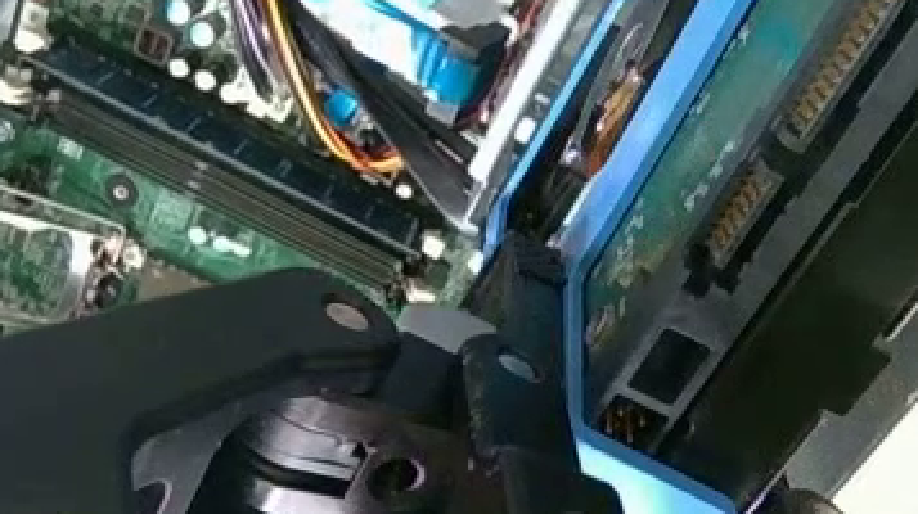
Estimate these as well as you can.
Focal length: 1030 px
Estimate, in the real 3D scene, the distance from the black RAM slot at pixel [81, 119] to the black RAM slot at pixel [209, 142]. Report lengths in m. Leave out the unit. 0.051
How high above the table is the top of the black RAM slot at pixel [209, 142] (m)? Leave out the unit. 0.041
